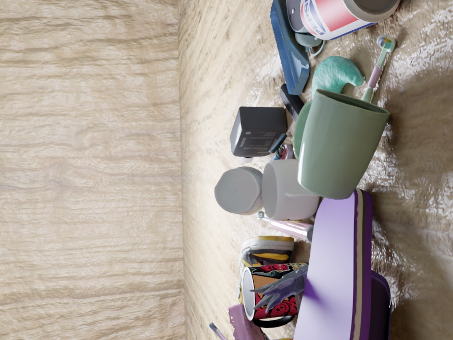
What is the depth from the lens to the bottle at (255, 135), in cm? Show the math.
Edges: (230, 132), (286, 132)
Real span parallel to the image plane ≈ 10.6 cm
Span in the image = 286 − 230 = 56 px
Focal length ≈ 480 px
Depth = focal length × real span ÷ span in the image = 480 × 10.6 ÷ 56 = 90.9 cm
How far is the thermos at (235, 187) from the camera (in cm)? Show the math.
Edges: (242, 166), (242, 215)
Real span parallel to the image plane ≈ 8.7 cm
Span in the image = 215 − 166 = 49 px
Depth = focal length × real span ÷ span in the image = 480 × 8.7 ÷ 49 = 85.2 cm
